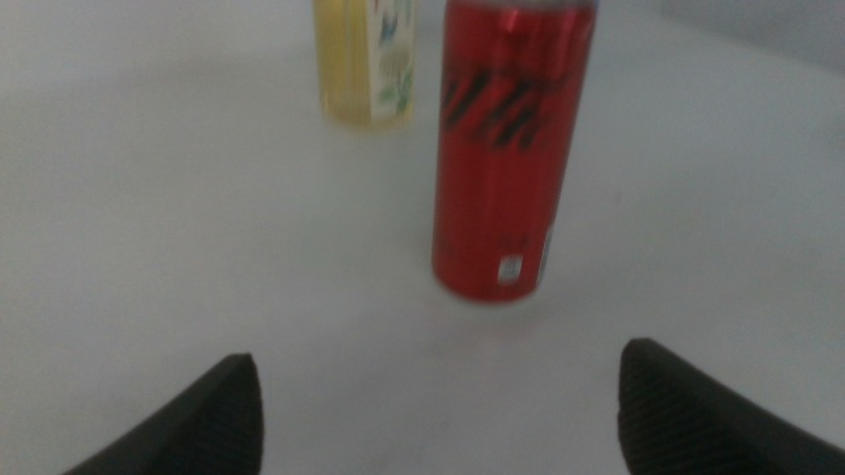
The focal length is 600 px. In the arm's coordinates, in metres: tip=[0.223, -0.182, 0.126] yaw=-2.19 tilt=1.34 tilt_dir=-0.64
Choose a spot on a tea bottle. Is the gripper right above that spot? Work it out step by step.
Tea bottle: pixel (366, 61)
Where the gripper would land: below the picture
Gap right in the picture ≈ -0.036 m
Gap up in the picture ≈ 0.335 m
Picture right, in the arm's axes = (cos(yaw), sin(yaw)) = (cos(-2.19), sin(-2.19)) = (-0.580, -0.814)
Picture up, in the arm's axes = (-sin(yaw), cos(yaw)) = (0.814, -0.580)
Move = gap right × picture right + gap up × picture up = -0.036 × (-0.580, -0.814) + 0.335 × (0.814, -0.580) = (0.294, -0.165) m
Target = tip + move = (0.223, -0.182) + (0.294, -0.165) = (0.517, -0.347) m
Length of the move = √(0.294² + (-0.165)²) = 0.337 m
Lined up (within 0.02 m)? 0.337 ≥ 0.02, so no
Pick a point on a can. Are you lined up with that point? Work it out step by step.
Can: pixel (508, 147)
Where the gripper would land: below the picture
Gap right in the picture ≈ 0.031 m
Gap up in the picture ≈ 0.124 m
Picture right, in the arm's axes = (cos(yaw), sin(yaw)) = (cos(-2.19), sin(-2.19)) = (-0.580, -0.814)
Picture up, in the arm's axes = (-sin(yaw), cos(yaw)) = (0.814, -0.580)
Move = gap right × picture right + gap up × picture up = 0.031 × (-0.580, -0.814) + 0.124 × (0.814, -0.580) = (0.083, -0.097) m
Target = tip + move = (0.223, -0.182) + (0.083, -0.097) = (0.306, -0.279) m
Length of the move = √(0.083² + (-0.097)²) = 0.128 m
Lined up (within 0.02 m)? 0.128 ≥ 0.02, so no
